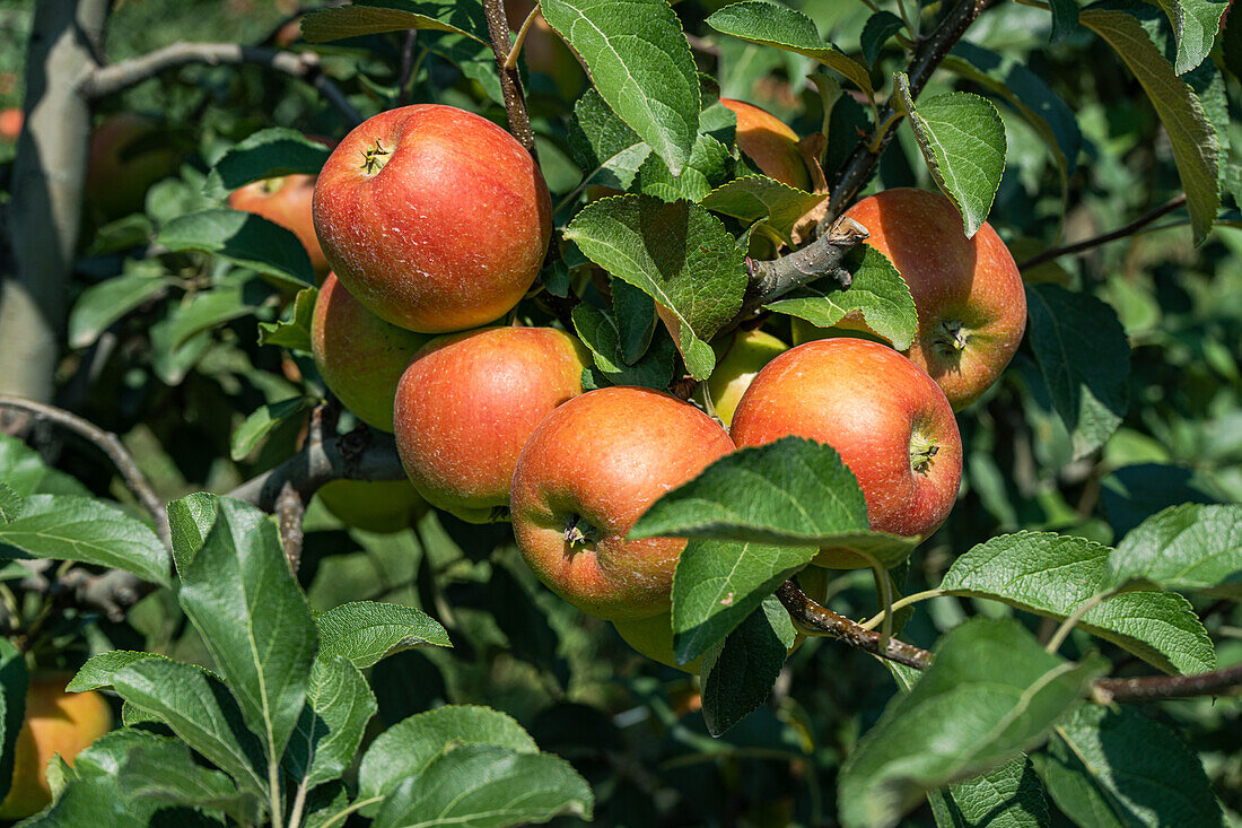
The apple at pixel (x=434, y=217) sits 17.8 inches from the camera.
From the viewpoint of this photo, the green leaf at pixel (x=773, y=504) is 14.6 inches away.
The maximum extent of the green leaf at pixel (x=773, y=504) is roughly 3.0 inches.
